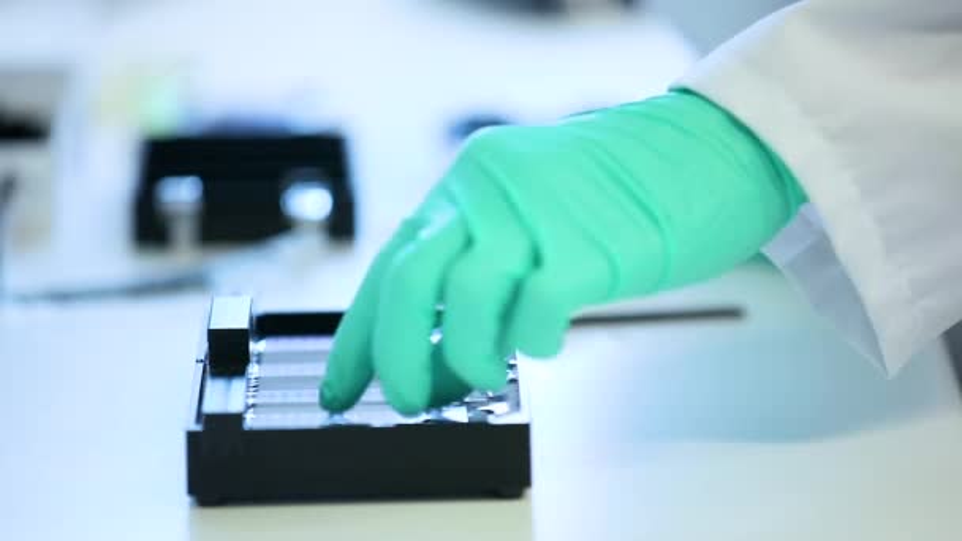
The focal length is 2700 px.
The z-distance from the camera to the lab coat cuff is 97.8 cm.
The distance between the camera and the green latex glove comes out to 92.7 cm.
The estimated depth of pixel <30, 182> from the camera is 124.2 cm.
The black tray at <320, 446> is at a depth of 95.8 cm.
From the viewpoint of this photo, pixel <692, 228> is 95.5 cm away.
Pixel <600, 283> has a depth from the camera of 93.5 cm.
